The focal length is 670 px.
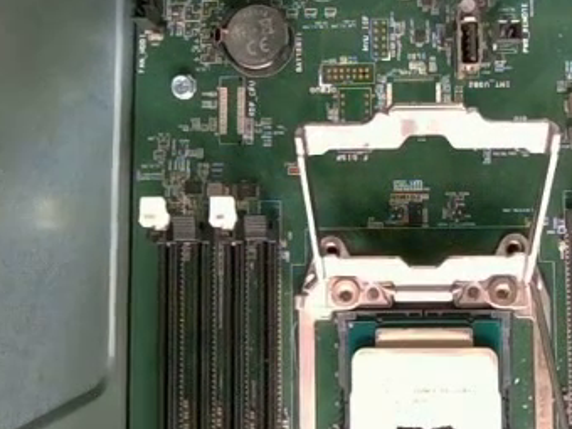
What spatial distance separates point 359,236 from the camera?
204 mm

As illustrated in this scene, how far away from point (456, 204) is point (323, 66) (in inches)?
2.34

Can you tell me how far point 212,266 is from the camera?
0.208 metres

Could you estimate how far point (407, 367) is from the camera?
192 mm

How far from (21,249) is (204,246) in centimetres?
5.7

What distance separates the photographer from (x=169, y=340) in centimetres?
21.1

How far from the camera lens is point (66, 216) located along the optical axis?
18.5 centimetres

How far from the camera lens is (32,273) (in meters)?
0.169

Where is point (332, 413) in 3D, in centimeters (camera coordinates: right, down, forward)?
(1.4, 5.9, 20.3)

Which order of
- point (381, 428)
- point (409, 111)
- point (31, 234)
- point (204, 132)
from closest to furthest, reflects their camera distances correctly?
point (409, 111), point (31, 234), point (381, 428), point (204, 132)

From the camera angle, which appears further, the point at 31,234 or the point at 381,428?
the point at 381,428

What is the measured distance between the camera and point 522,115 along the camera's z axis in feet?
0.643

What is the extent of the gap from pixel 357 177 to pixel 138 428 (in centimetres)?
10.1

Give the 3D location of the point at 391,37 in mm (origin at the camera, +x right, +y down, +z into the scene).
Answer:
(33, -55, 204)

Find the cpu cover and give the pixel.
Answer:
(424, 121)

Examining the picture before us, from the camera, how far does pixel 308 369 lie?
8.05 inches

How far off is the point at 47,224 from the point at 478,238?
0.119 metres

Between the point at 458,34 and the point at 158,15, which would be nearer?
the point at 458,34
